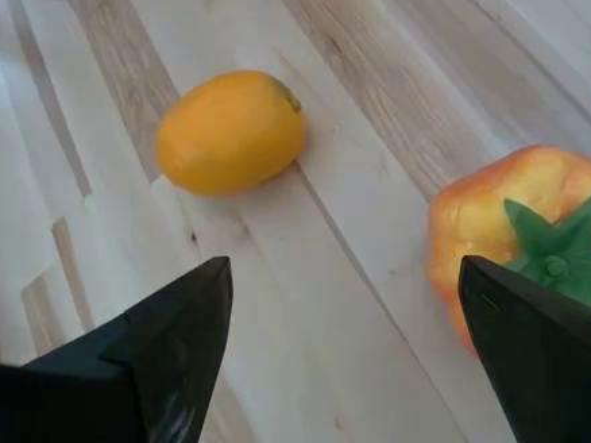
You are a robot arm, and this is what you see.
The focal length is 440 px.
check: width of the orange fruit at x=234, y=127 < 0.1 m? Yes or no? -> Yes
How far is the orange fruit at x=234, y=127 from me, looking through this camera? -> About 0.202 m
